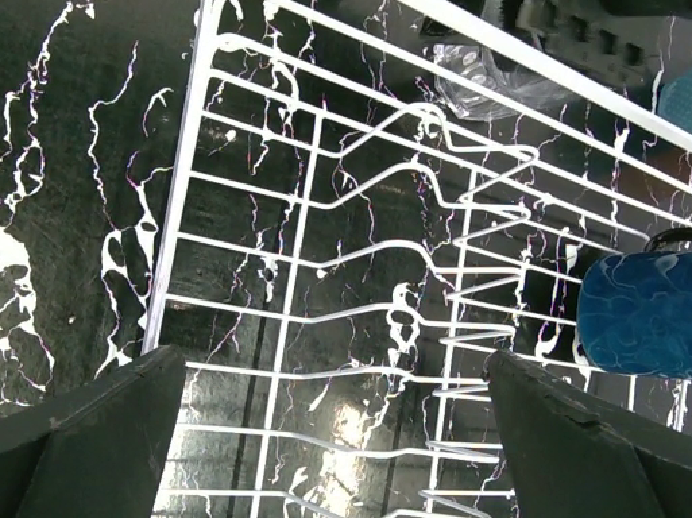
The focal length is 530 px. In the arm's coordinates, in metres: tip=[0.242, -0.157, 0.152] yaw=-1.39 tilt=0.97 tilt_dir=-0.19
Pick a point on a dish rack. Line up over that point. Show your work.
Dish rack: at (511, 211)
Spot straight below the gripper: (213, 333)
Offset right in the image ≈ 0.209 m
Offset up in the image ≈ 0.082 m
Image right, in the arm's axes = (cos(yaw), sin(yaw)) = (cos(-1.39), sin(-1.39)) = (0.180, -0.984)
Image up, in the arm's axes = (-sin(yaw), cos(yaw)) = (0.984, 0.180)
Move = offset right × image right + offset up × image up = 0.209 × (0.180, -0.984) + 0.082 × (0.984, 0.180) = (0.118, -0.191) m
Target = tip + move = (0.242, -0.157) + (0.118, -0.191) = (0.360, -0.348) m
Length of the move = √(0.118² + (-0.191)²) = 0.225 m
Already lined up (within 0.02 m)? 0.225 ≥ 0.02, so no
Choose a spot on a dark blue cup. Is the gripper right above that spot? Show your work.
Dark blue cup: at (671, 314)
Spot straight below the gripper: (213, 333)
Offset right in the image ≈ 0.255 m
Offset up in the image ≈ 0.011 m
Image right, in the arm's axes = (cos(yaw), sin(yaw)) = (cos(-1.39), sin(-1.39)) = (0.180, -0.984)
Image up, in the arm's axes = (-sin(yaw), cos(yaw)) = (0.984, 0.180)
Move = offset right × image right + offset up × image up = 0.255 × (0.180, -0.984) + 0.011 × (0.984, 0.180) = (0.057, -0.249) m
Target = tip + move = (0.242, -0.157) + (0.057, -0.249) = (0.299, -0.406) m
Length of the move = √(0.057² + (-0.249)²) = 0.255 m
Lined up (within 0.02 m)? 0.255 ≥ 0.02, so no
